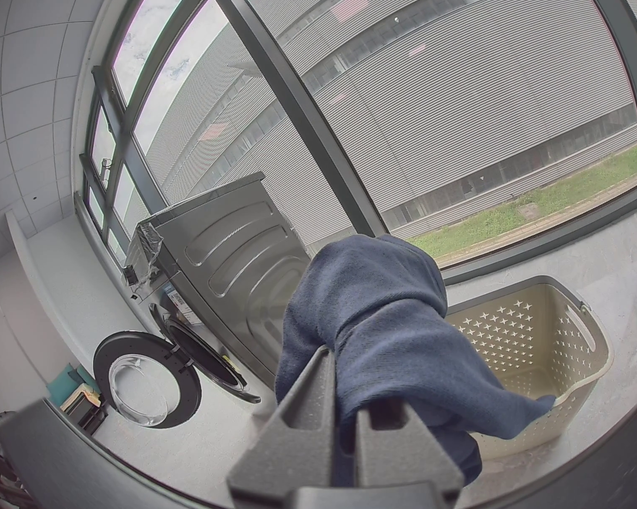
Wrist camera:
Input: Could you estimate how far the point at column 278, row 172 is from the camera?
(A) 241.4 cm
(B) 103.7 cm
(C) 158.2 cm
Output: B
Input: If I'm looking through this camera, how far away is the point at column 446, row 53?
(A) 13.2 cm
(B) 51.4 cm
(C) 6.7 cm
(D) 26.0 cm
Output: B
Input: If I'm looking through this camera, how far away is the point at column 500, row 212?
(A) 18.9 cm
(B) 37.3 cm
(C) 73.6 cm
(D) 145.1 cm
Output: C
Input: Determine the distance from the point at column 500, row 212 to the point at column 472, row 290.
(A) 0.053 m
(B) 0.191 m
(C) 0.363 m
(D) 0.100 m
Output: C
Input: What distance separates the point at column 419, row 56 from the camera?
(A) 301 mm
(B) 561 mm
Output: B
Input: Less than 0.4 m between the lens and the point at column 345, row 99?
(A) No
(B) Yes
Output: A
